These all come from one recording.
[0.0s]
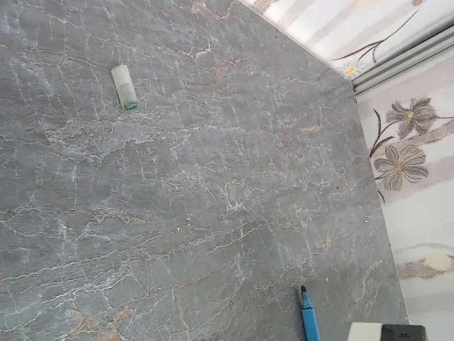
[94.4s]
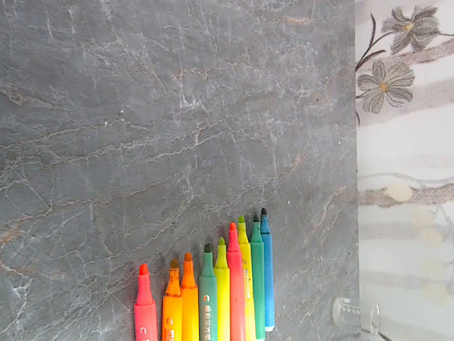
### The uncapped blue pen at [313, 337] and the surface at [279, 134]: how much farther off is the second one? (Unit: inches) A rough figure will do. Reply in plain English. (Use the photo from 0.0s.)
The gap is 4 inches.

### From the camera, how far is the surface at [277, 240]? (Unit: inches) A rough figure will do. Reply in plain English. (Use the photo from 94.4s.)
Close to 15 inches.

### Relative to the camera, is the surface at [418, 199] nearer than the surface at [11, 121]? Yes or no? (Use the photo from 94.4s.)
No

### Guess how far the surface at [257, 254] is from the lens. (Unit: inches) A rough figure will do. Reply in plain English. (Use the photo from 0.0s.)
15 inches.

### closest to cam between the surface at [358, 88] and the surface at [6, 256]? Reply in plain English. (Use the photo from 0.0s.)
The surface at [6, 256].

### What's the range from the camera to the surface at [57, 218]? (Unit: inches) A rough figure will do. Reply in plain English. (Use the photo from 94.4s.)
The camera is 7 inches from the surface at [57, 218].

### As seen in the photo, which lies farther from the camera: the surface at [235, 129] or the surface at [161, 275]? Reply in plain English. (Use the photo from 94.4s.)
The surface at [235, 129], by depth.

